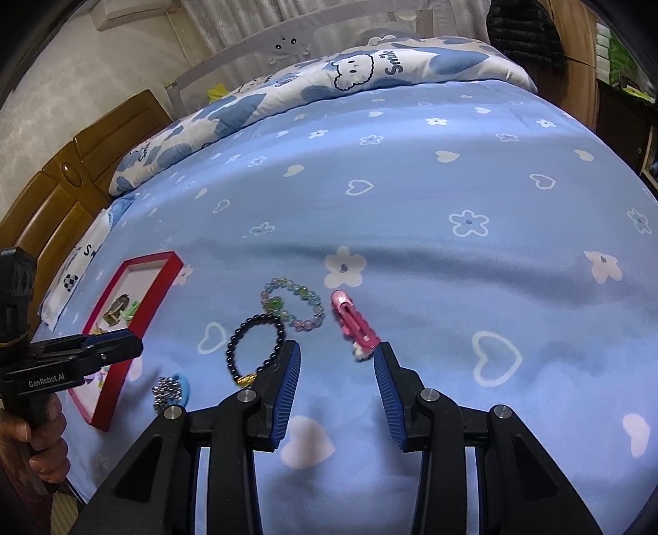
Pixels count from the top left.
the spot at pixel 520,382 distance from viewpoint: 12 cm
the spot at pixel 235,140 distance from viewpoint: 71 cm
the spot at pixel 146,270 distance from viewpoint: 38 cm
